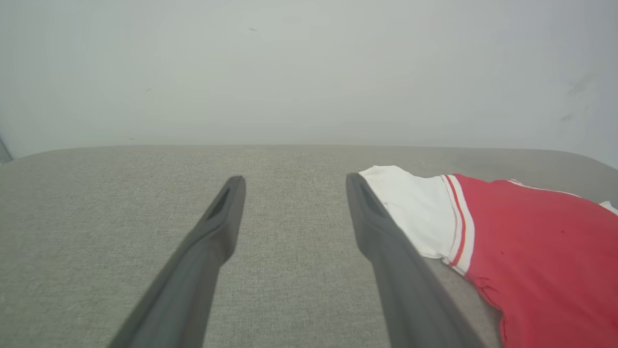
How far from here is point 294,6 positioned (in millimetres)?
452

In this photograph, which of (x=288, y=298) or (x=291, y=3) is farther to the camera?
(x=291, y=3)

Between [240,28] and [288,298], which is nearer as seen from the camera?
[288,298]

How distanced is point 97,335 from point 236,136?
44.9 cm

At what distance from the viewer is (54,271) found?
0.641ft

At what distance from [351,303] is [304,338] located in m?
0.043

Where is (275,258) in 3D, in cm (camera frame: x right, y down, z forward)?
(-2.9, 7.2, 22.2)

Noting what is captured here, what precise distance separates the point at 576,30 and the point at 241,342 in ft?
2.954

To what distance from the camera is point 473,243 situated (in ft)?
0.799

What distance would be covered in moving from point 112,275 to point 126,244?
3.1 cm

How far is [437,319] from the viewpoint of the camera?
0.175 ft

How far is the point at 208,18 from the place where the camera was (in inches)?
17.47

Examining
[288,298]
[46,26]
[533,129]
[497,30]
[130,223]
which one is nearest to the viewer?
[288,298]

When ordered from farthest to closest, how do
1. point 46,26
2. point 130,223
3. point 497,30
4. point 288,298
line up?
point 497,30, point 46,26, point 130,223, point 288,298

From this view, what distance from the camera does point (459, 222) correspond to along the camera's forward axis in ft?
0.885

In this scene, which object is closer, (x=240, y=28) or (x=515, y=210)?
(x=515, y=210)

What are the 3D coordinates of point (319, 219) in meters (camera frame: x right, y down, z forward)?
(0.010, 0.046, 0.265)

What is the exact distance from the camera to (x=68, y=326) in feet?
0.540

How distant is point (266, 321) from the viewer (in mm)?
179

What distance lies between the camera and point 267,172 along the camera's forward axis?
33.5 centimetres

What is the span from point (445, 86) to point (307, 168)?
0.433m

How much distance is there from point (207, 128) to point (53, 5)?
1.079 ft

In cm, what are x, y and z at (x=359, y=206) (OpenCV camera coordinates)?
(1.7, 1.1, 8.5)
